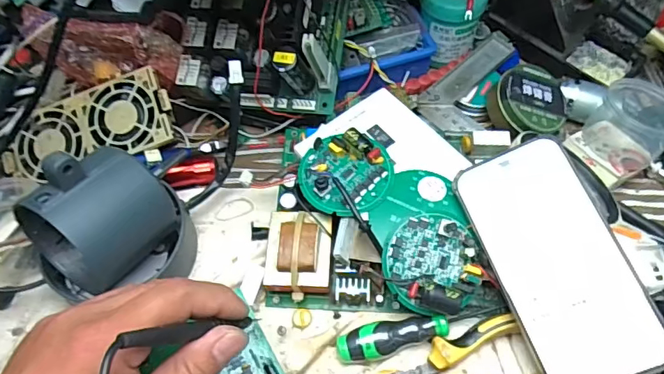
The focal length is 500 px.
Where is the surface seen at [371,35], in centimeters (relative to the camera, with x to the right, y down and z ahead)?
(3.7, -14.2, 47.1)

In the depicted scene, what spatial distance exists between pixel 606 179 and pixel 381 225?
0.20 metres

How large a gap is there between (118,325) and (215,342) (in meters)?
0.05

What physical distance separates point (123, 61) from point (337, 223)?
23.3 cm

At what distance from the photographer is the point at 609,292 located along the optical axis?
318 millimetres

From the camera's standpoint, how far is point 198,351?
23.8cm

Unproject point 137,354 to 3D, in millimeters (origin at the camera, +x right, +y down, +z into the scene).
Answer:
(-85, 73, 219)

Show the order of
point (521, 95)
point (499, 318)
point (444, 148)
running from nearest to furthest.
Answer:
point (499, 318), point (444, 148), point (521, 95)

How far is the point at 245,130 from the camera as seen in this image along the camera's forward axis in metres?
0.47

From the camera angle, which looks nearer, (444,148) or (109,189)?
(109,189)

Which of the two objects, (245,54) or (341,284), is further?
(245,54)

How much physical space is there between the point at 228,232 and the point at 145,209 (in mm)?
81

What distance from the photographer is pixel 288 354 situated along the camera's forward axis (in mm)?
358

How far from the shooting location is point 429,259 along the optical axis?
1.160 feet

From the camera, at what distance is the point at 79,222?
1.045ft

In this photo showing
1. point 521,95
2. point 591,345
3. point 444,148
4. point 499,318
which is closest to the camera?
point 591,345

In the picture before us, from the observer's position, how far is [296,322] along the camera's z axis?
37.6 cm

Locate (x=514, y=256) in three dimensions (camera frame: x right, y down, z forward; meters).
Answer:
(0.124, 0.047, 0.341)

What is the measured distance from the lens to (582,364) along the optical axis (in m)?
0.31

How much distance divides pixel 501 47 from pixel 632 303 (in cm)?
26.9

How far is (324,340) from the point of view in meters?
0.36

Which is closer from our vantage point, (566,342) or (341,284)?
(566,342)

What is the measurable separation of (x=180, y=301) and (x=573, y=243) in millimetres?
251
